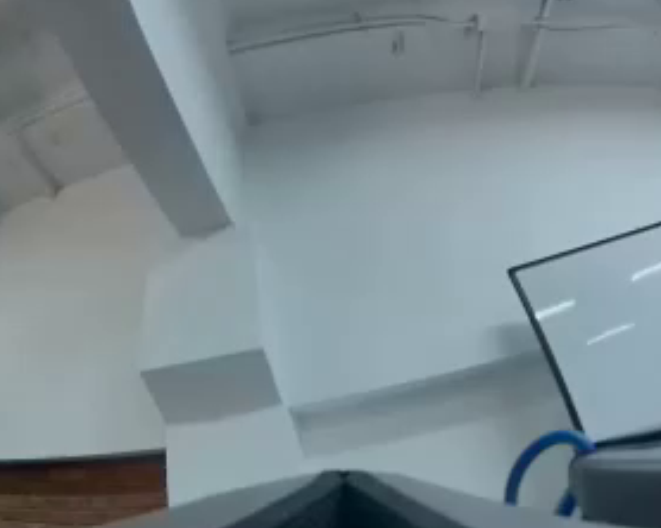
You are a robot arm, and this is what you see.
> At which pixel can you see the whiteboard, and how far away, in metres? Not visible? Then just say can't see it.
659,296, 0.92m
